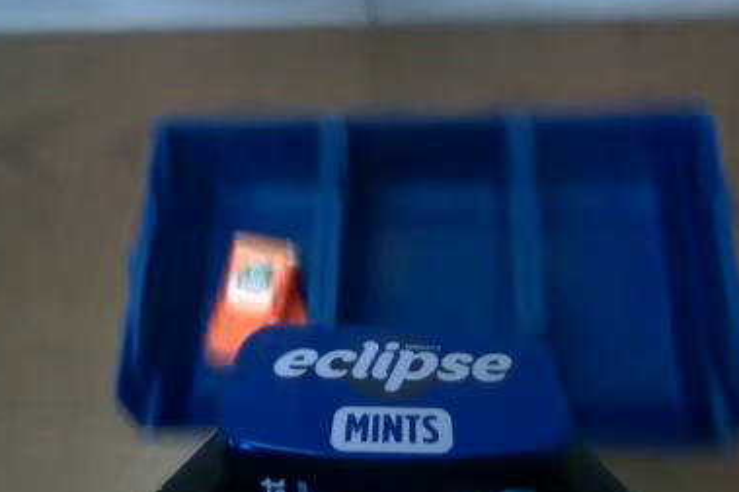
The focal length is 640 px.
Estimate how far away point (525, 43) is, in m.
0.452
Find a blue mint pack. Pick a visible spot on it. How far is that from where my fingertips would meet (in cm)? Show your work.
Where the fingertips would meet: at (410, 419), depth ≈ 9.9 cm
Blue mint pack: at (396, 432), depth ≈ 6.6 cm
Ahead = object depth - fingertip depth = 6.6 - 9.9 = -3.3 cm
Right of the fingertips ≈ -0.1 cm
Down from the fingertips ≈ -0.9 cm
Total distance = √(ahead² + right² + down²) = √((-3.3)² + (-0.1)² + (-0.9)²) = 3.4 cm
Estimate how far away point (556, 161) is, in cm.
37.0
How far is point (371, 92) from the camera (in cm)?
44.6
